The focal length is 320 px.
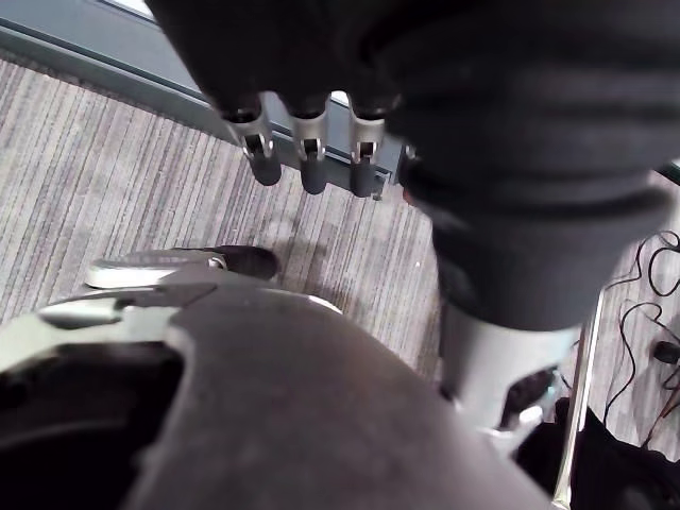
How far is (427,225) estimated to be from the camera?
0.66 meters

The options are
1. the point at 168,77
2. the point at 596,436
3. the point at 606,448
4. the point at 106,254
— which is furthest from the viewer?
the point at 596,436

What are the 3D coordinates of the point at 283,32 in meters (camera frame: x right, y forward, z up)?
(-0.016, 0.076, 0.054)

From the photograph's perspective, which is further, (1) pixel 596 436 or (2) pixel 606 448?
(1) pixel 596 436

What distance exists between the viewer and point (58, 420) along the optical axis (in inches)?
2.97

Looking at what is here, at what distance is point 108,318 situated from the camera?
0.367 feet

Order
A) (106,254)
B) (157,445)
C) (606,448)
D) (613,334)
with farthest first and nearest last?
(613,334)
(606,448)
(106,254)
(157,445)

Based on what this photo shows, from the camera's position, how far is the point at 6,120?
1.541ft

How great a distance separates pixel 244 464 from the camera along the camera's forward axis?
0.206 feet

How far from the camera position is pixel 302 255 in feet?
1.92

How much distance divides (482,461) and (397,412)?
20 mm

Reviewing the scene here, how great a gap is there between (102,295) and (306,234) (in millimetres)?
455

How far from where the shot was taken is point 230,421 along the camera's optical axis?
7.1cm

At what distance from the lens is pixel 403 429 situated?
0.230ft

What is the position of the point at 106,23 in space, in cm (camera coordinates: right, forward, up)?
(-29.5, 38.6, 29.2)

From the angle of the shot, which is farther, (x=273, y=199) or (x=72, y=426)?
(x=273, y=199)

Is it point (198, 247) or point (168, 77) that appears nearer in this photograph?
point (168, 77)

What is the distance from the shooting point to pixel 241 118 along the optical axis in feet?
0.42

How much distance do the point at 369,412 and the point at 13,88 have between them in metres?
0.71

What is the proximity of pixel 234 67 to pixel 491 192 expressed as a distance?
3.05 inches

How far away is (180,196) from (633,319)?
1.06 metres

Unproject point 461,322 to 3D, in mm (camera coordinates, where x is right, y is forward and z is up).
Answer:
(27, 79, -14)

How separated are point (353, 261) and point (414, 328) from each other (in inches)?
7.26
